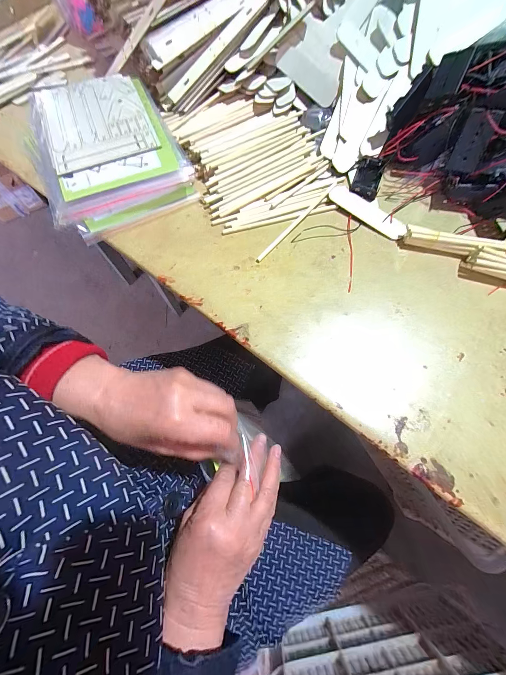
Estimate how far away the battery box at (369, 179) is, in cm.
34.9
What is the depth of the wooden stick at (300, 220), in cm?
33.3
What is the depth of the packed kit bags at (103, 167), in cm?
36.0
